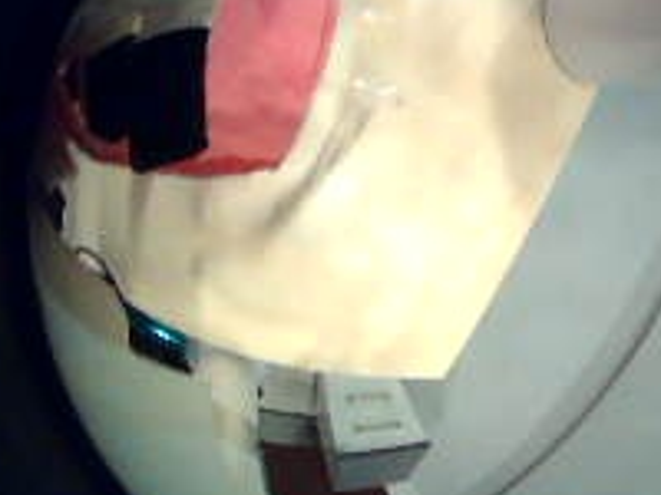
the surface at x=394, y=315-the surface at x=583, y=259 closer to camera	the surface at x=394, y=315
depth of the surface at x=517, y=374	648mm
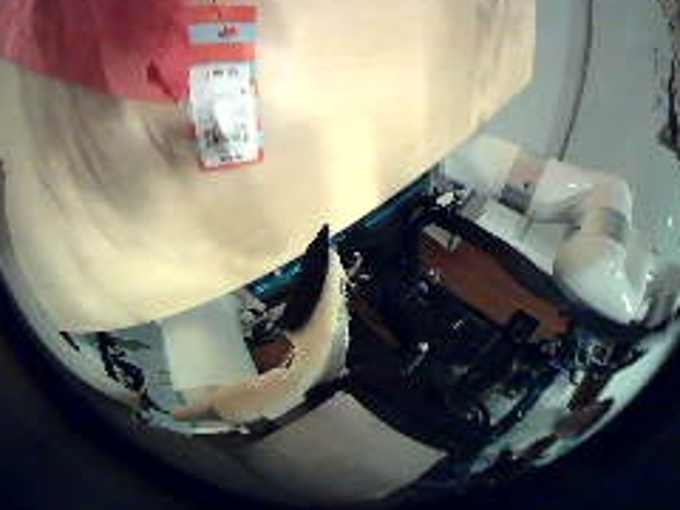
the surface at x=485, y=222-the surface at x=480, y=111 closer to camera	the surface at x=480, y=111
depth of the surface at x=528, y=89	554mm
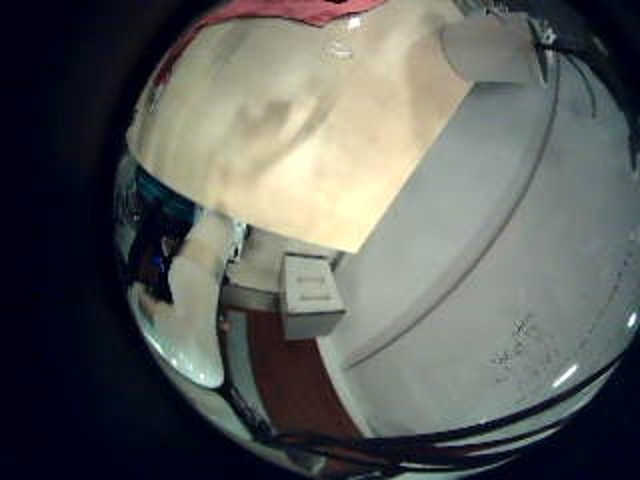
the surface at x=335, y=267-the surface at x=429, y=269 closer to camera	the surface at x=429, y=269
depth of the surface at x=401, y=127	286mm
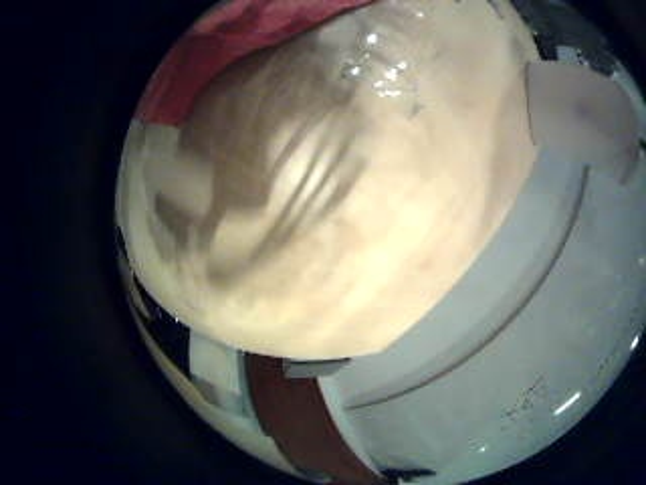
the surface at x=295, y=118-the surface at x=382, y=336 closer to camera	the surface at x=295, y=118
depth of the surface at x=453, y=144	117mm
